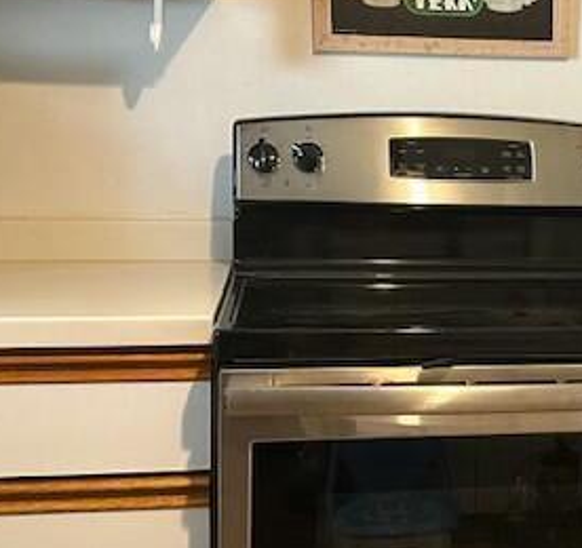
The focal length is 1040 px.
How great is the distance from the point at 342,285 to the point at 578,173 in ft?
1.48

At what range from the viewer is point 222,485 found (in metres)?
1.26

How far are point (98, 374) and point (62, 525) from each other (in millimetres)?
200

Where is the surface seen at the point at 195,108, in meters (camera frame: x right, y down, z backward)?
(-0.17, -0.30, -1.89)

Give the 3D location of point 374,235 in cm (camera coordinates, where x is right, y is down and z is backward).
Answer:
(14, -6, -171)

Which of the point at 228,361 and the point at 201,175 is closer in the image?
the point at 228,361

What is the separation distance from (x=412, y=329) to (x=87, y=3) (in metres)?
0.96

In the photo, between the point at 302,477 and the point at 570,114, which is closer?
the point at 302,477

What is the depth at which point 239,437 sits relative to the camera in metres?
1.24

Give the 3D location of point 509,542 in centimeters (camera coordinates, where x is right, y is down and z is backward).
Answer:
(28, 34, -130)

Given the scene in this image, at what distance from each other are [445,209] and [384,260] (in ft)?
0.43

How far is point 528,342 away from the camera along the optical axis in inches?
49.3

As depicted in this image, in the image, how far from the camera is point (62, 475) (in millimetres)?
1332

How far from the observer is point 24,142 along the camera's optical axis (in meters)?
1.89

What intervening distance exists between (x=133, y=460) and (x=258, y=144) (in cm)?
58

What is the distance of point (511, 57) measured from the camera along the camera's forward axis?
191cm

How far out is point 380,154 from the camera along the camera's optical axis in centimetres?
170

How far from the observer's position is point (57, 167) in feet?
6.21

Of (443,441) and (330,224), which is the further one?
(330,224)

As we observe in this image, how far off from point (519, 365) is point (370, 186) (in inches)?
20.8

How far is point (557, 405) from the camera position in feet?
4.07
